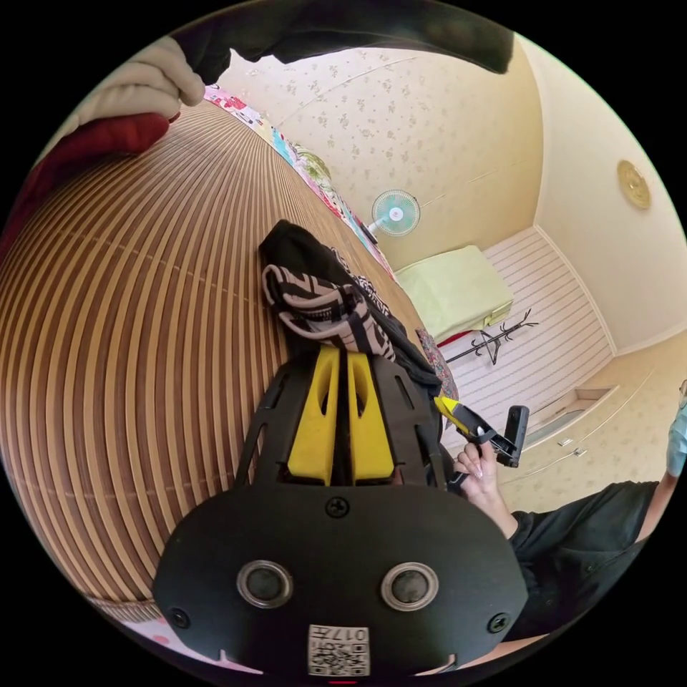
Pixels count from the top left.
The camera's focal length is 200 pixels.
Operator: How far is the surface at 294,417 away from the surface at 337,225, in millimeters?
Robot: 656
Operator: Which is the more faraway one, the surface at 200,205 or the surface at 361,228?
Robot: surface at 361,228
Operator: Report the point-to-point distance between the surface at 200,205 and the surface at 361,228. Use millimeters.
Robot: 1424
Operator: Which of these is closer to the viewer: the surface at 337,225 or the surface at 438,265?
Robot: surface at 337,225
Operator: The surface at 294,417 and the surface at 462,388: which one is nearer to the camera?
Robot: surface at 294,417
